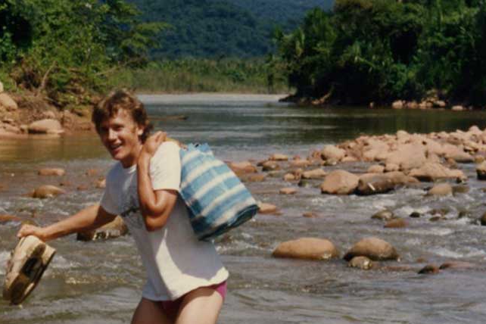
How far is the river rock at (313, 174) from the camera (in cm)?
1742.2
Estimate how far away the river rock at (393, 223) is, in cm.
1168.0
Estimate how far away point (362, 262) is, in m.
9.172
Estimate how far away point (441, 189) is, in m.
14.453
